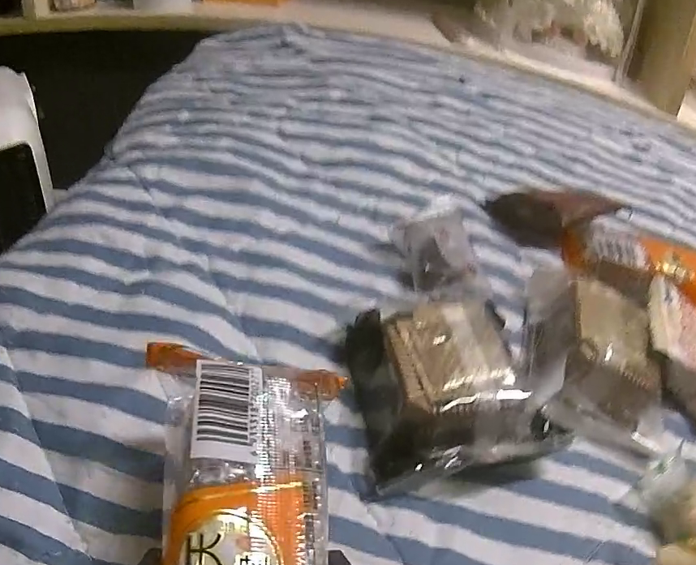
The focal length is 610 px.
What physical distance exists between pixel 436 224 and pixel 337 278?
5.7cm

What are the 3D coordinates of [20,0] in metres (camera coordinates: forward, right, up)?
(0.580, -0.352, 0.355)

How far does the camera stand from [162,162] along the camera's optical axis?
339mm

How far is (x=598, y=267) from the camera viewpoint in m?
0.330

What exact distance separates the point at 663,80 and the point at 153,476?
626 millimetres

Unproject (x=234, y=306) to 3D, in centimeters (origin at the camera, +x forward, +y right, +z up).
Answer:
(26.4, -5.0, -1.0)

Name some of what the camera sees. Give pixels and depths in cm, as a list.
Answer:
- orange packet (240, 529): 11.9 cm
- shelf (167, 23): 59.8 cm

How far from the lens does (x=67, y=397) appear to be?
20.7 centimetres

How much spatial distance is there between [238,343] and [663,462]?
0.648 feet

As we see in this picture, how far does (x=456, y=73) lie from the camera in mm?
519

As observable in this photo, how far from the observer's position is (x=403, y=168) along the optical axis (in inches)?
14.72

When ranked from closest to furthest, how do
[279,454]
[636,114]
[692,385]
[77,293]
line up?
1. [279,454]
2. [77,293]
3. [692,385]
4. [636,114]

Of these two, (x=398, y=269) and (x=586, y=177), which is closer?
(x=398, y=269)

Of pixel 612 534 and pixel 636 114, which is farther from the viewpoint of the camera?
pixel 636 114

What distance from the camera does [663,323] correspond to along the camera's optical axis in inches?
11.02

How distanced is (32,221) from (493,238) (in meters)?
0.393

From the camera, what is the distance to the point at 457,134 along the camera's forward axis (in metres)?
0.430

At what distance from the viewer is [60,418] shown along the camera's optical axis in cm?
20.1
